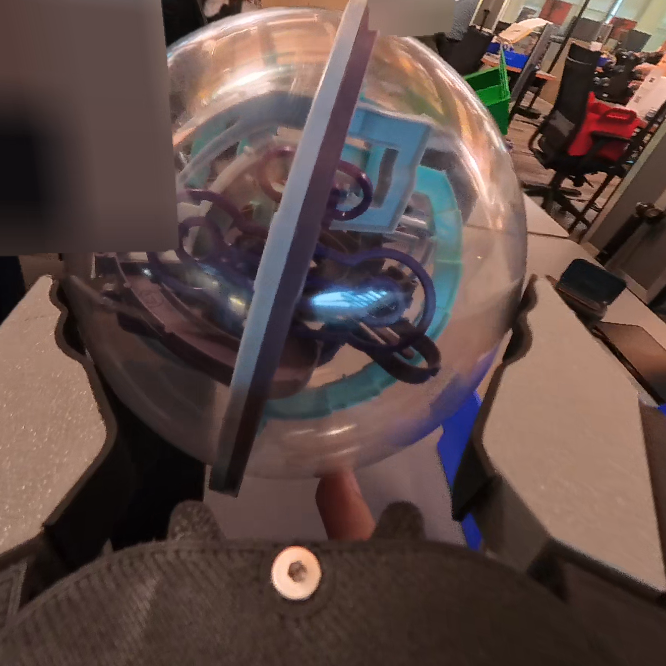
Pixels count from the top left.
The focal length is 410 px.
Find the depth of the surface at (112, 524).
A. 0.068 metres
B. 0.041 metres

A. 0.068 metres

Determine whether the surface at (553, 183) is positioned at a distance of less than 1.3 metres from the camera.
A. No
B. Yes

A. No

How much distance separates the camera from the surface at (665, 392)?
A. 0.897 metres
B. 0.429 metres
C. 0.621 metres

C. 0.621 metres

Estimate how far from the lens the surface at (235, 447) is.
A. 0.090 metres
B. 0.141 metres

A. 0.090 metres

